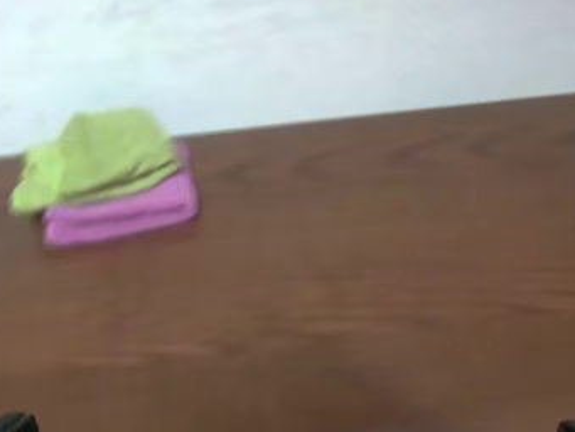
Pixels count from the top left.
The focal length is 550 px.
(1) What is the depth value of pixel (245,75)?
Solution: Around 716 millimeters
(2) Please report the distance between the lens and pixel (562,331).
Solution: Around 430 millimeters
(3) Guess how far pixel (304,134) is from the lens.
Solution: Around 698 millimeters
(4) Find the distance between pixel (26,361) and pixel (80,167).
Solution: Around 210 millimeters
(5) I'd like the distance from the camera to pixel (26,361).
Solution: Around 451 millimeters
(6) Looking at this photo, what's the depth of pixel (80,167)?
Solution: Around 572 millimeters
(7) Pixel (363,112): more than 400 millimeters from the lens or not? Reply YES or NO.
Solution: YES
